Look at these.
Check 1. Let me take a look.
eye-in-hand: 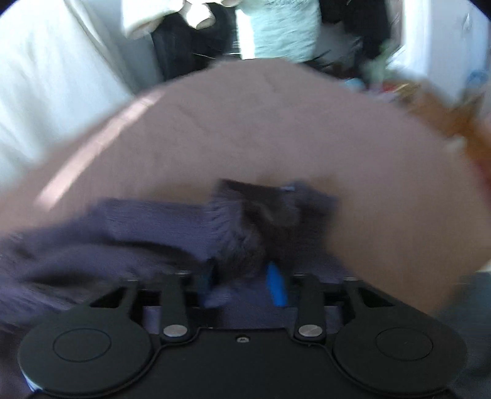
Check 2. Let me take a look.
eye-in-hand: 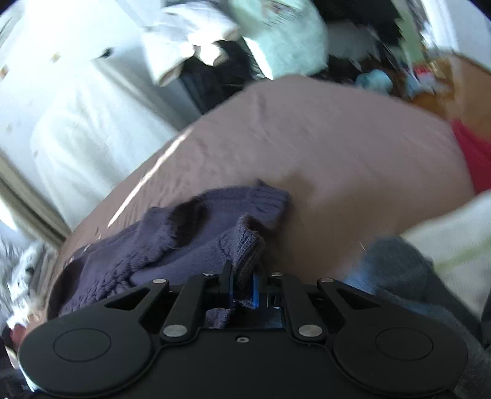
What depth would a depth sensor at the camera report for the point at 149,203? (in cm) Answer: 46 centimeters
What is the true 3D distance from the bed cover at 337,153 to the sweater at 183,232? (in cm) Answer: 20 centimeters
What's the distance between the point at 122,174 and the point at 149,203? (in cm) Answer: 61 centimeters
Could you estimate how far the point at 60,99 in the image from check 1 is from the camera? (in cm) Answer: 53 centimeters
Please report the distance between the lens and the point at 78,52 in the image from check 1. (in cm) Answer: 48 centimeters
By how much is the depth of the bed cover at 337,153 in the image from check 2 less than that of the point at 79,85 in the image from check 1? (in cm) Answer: 29 centimeters
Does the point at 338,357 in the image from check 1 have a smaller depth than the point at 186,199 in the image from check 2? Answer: yes
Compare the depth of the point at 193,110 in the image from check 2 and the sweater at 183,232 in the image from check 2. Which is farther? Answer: the point at 193,110 in the image from check 2
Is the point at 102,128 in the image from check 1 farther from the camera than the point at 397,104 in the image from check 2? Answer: yes
